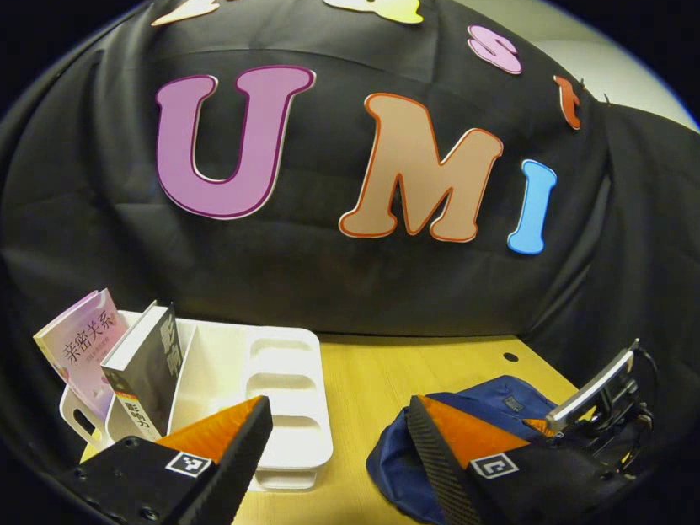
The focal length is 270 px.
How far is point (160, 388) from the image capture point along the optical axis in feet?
0.795

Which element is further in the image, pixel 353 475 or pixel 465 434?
pixel 353 475

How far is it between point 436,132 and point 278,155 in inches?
12.20

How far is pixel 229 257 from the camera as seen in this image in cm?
49.8

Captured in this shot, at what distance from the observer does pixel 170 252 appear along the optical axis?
0.475m

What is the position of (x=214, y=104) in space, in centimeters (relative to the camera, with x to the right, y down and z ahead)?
(-23.6, -32.6, 35.8)

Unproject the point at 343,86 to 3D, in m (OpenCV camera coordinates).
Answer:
(-0.010, -0.368, 0.395)

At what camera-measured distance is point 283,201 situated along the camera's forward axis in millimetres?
461

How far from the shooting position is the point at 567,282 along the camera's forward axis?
71.2 cm

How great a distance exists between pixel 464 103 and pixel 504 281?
532 mm

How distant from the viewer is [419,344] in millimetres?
723

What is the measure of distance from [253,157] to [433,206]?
0.354m

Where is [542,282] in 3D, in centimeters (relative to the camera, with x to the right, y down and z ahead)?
(61.5, 6.0, 69.8)

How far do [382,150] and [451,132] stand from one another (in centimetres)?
16.9

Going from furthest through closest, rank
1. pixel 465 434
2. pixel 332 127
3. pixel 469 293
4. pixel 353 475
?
1. pixel 469 293
2. pixel 332 127
3. pixel 353 475
4. pixel 465 434

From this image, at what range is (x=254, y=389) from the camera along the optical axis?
0.293 m

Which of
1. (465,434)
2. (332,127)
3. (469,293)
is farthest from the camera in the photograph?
(469,293)

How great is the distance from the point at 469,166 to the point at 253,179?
1.397 feet

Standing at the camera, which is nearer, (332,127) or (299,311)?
(332,127)

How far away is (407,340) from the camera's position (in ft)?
2.416

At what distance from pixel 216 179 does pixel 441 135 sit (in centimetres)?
43.8

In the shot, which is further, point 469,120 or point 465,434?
point 469,120

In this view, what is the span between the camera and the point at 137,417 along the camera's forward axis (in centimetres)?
18.4
